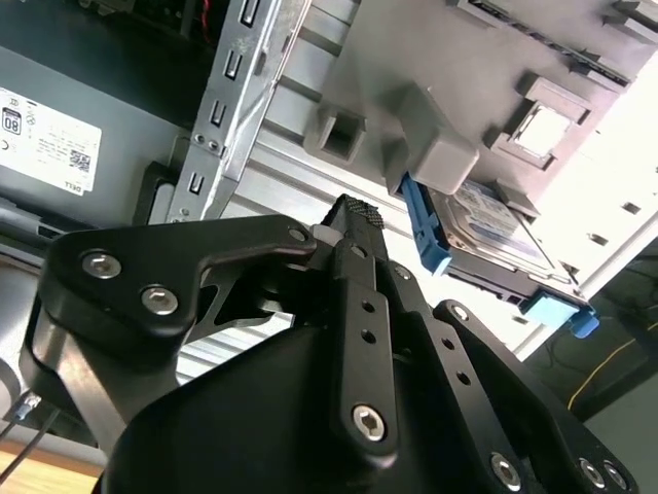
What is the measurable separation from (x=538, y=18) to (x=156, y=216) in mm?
299

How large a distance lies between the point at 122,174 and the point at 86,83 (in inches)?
1.79

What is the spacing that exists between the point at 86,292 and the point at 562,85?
363mm

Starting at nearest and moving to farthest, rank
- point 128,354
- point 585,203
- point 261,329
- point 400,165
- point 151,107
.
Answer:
point 128,354, point 151,107, point 400,165, point 585,203, point 261,329

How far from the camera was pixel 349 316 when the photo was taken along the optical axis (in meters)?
0.087

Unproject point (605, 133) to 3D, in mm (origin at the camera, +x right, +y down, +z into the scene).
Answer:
(241, -97, 349)

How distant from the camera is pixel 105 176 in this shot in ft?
0.701

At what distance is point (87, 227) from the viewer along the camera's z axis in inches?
9.04

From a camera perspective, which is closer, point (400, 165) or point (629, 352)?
point (400, 165)

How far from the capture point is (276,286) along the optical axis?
106 mm

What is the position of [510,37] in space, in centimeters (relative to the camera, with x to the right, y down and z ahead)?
(13.8, -15.6, 30.5)

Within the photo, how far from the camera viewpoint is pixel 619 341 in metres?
1.562

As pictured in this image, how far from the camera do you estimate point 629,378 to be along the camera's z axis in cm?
167.6

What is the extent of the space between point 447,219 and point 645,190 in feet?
0.816

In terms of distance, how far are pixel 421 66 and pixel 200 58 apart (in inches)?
6.61

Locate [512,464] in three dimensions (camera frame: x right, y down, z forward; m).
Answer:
(0.031, 0.037, 0.067)

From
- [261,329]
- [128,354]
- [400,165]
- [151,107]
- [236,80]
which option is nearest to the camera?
[128,354]

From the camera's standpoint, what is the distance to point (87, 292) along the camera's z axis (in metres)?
0.067

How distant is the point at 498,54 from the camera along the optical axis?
1.020ft

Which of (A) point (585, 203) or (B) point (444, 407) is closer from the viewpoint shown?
(B) point (444, 407)

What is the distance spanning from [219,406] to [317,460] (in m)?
0.017

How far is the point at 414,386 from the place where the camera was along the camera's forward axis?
86 millimetres

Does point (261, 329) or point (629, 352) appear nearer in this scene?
point (261, 329)
